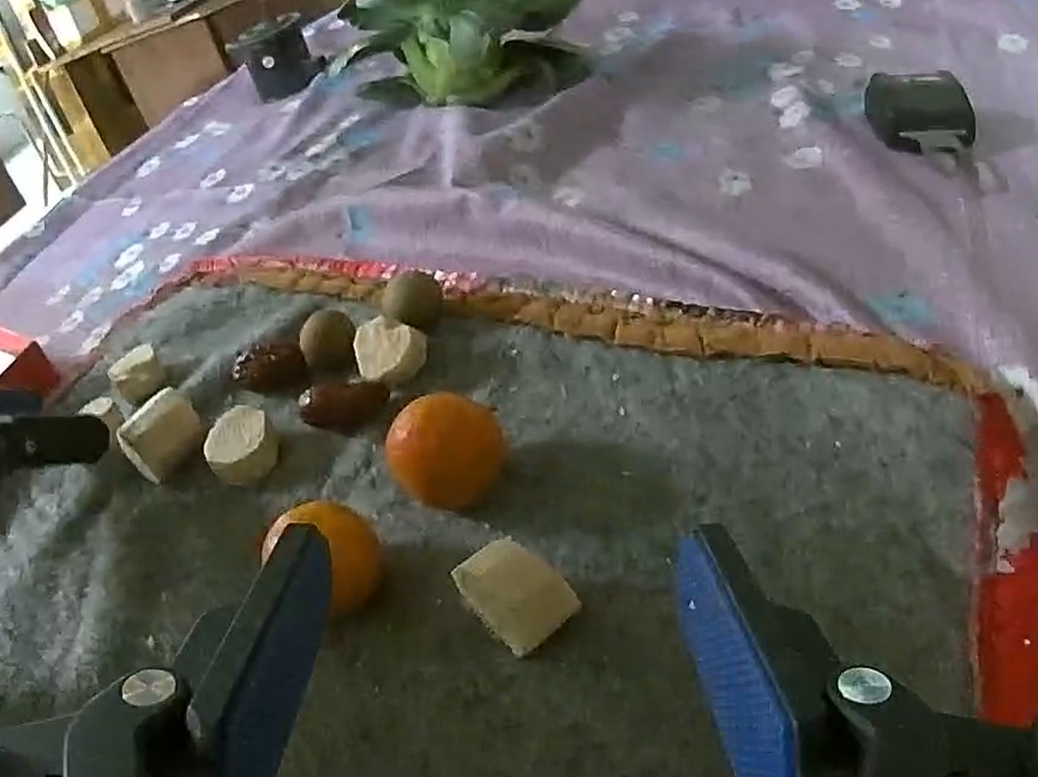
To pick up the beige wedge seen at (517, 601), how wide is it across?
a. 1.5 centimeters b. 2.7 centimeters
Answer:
b.
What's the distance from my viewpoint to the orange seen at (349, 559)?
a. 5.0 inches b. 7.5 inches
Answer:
b.
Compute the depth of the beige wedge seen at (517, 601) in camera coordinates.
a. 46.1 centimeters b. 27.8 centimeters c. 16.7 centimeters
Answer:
c.
